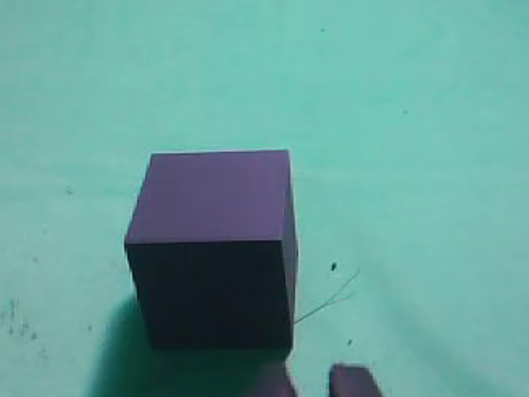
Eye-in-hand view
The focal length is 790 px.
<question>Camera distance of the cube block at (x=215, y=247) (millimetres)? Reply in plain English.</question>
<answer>The z-distance from the camera to the cube block at (x=215, y=247) is 267 millimetres.</answer>
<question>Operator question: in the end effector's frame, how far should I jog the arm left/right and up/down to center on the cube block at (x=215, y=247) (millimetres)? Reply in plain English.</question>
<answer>To center the cube block at (x=215, y=247) on the tool axis, the gripper moves 28 millimetres left and 54 millimetres down.</answer>
